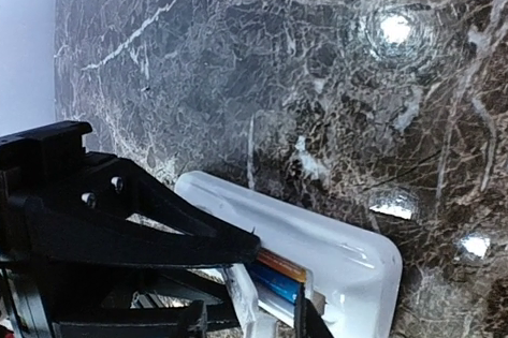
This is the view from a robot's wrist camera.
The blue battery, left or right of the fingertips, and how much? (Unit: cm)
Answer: right: 1.2 centimetres
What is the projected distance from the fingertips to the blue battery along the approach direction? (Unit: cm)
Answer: 2.2 centimetres
